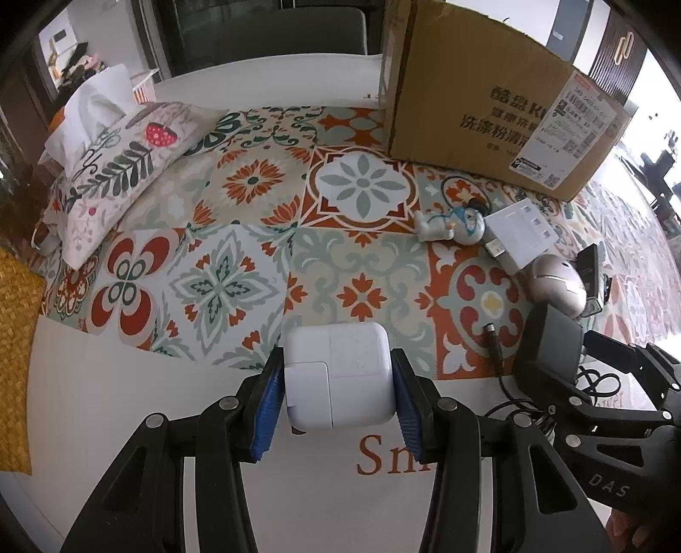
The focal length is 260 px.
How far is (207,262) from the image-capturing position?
0.555ft

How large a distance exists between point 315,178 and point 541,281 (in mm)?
192

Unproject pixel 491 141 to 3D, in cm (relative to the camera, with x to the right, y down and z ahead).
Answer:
(13.1, -12.6, 16.8)

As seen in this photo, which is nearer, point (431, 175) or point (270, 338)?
point (270, 338)

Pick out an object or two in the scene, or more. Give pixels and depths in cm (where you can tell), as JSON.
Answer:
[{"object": "white table", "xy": [128, 404], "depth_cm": 12.5}, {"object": "patterned tile mat", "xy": [238, 238], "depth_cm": 17.7}, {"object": "floral cushion", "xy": [115, 179]}, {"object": "woven mat", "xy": [17, 362]}, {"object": "white power adapter", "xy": [337, 374], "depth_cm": 9.6}]

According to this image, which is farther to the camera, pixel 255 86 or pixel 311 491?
pixel 255 86

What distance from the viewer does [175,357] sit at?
5.57 inches

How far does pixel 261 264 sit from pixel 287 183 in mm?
77

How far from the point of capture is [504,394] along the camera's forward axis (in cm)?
13.5

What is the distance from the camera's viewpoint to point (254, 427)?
0.07 metres

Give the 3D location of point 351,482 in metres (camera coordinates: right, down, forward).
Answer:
(0.008, 0.107, 0.117)

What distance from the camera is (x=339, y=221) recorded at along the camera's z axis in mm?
184

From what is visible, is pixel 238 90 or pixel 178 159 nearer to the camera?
pixel 178 159

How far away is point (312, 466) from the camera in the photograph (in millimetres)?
120

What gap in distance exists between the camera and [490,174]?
202mm

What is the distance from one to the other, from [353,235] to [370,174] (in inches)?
2.70

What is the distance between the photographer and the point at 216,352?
0.474 feet

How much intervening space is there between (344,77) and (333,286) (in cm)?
36.1
